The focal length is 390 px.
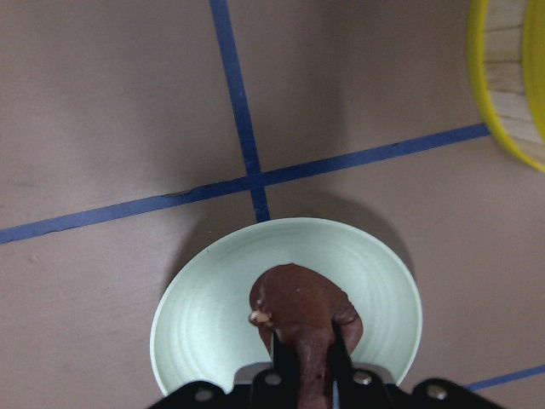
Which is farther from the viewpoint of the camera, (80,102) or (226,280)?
(226,280)

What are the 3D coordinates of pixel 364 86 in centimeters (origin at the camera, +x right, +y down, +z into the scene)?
(5.6, -7.5, 25.2)

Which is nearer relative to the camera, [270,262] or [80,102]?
[80,102]

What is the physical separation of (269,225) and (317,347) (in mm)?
123

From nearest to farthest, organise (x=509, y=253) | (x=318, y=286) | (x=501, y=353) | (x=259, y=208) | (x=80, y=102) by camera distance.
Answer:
(x=318, y=286), (x=80, y=102), (x=259, y=208), (x=509, y=253), (x=501, y=353)

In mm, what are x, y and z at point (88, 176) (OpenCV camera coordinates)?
(-120, -17, 250)

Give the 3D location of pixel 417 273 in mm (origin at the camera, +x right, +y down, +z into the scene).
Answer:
(110, 55, 307)

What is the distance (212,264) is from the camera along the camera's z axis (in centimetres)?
27.3

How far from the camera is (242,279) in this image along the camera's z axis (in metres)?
0.286

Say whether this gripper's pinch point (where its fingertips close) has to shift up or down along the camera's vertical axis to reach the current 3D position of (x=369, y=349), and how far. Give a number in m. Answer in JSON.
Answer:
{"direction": "down", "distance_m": 0.061}

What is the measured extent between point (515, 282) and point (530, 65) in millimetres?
191

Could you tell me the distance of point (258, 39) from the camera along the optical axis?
0.770 ft

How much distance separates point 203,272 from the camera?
0.274 metres

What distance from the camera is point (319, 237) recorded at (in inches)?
10.96

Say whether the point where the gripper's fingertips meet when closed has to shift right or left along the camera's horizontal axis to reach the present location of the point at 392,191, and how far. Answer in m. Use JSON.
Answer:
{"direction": "right", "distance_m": 0.071}

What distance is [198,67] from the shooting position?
9.30 inches

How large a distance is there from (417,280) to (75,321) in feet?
0.850

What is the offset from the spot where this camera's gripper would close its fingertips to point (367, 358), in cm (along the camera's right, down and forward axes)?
(6.3, 6.8, 16.2)

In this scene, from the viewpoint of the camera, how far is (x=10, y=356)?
0.947 ft

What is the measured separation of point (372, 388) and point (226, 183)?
0.582 feet

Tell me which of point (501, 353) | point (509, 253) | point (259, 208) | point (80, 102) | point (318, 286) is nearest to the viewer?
point (318, 286)

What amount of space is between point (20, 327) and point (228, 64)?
23.7 cm

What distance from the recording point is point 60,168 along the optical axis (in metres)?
0.247

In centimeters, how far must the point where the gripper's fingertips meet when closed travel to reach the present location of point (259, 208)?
12.7

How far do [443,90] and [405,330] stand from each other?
177mm

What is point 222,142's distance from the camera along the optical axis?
0.253 m

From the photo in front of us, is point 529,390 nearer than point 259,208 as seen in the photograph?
No
